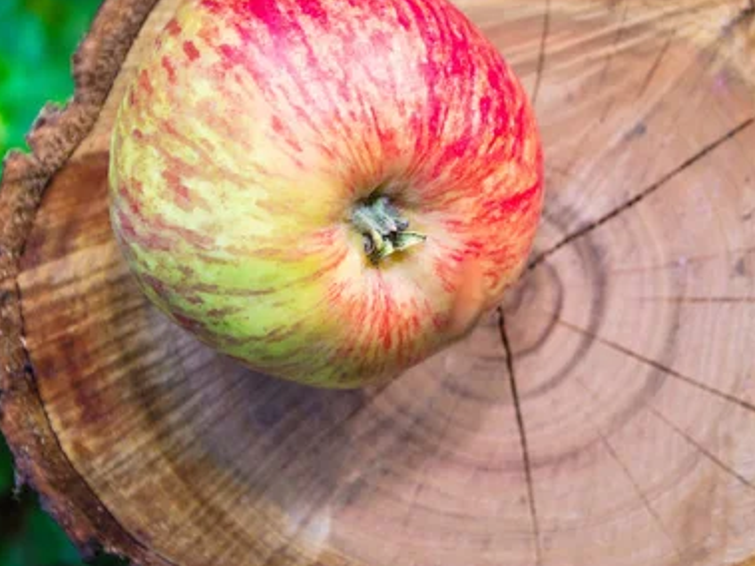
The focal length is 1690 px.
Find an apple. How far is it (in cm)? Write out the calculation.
Location: (325, 174)
Edges: (118, 126), (536, 218)
Apparent size = √((536 − 118)² + (218 − 126)²) = 428 px
Physical size ≈ 7.6 cm
Depth = focal length × physical size / apparent size = 1690 × 7.6 / 428 = 30.0 cm
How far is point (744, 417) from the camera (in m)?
0.340
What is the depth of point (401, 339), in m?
0.311
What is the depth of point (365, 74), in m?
0.297
